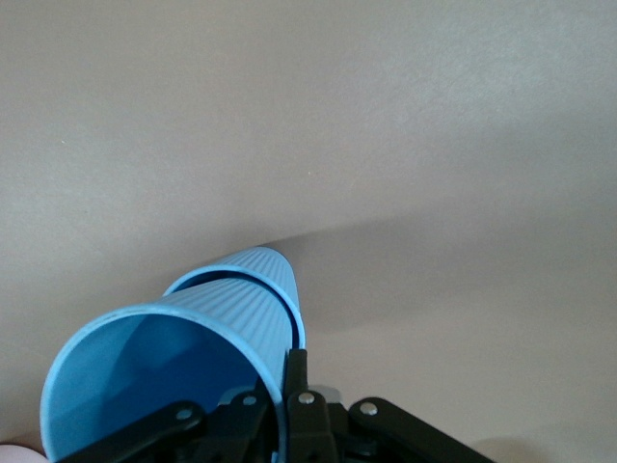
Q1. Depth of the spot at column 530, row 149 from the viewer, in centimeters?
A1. 27.0 centimeters

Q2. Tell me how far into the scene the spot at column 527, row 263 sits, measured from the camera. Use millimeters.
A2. 288 millimeters

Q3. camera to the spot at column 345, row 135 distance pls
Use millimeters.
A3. 274 millimeters

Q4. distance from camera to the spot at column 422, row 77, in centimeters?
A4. 26.3 centimeters

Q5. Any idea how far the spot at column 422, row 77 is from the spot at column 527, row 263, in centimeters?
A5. 16.3 centimeters

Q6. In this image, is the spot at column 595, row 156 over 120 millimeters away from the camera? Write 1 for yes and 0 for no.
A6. 1

